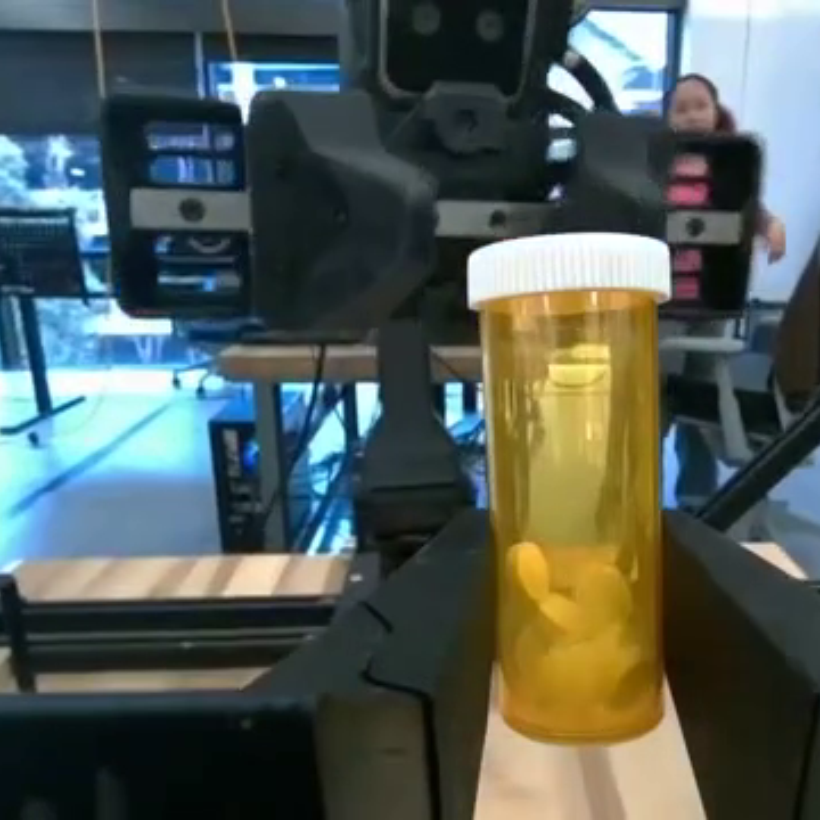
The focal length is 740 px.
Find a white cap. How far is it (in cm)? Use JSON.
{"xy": [547, 263], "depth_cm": 9.2}
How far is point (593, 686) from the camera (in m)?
0.093
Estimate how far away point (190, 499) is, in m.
2.862
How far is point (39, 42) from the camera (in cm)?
374.9
